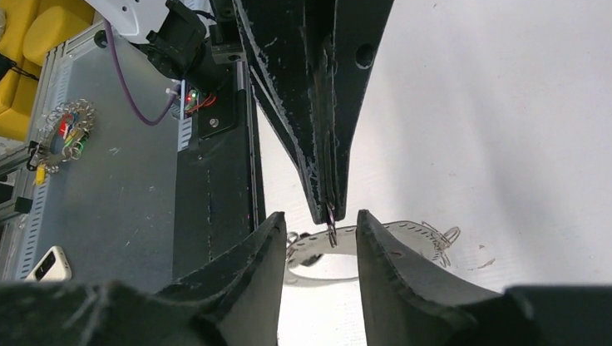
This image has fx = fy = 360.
how far away is the black base rail at column 215, row 182 from the camera in this shot
Give it in centimeters. -> 51.1 centimetres
how far away is the spot at pixel column 151, row 177 from the camera in this shot
Give it in centimeters. -> 58.2 centimetres
how far away is the phone at column 41, row 265 from the camera in this shot
Give it in centimeters. -> 62.1 centimetres
how far away is the spot at pixel column 587, row 88 from the camera in this shot
Give it in centimeters. -> 33.4 centimetres
how far away is the spot at pixel column 569, row 2 from the camera in this shot
Give it in centimeters. -> 36.9 centimetres
how far away is the spot at pixel column 368, row 251 from the camera in this shot
Give it in centimeters. -> 10.4 centimetres
How far away does the spot at pixel column 306, row 272 sit from the point where this was shot in centimeters? -> 40.4 centimetres
Which object, the spot at pixel column 577, row 50 or the spot at pixel column 323, row 140, has more distance to the camera? -> the spot at pixel column 577, row 50
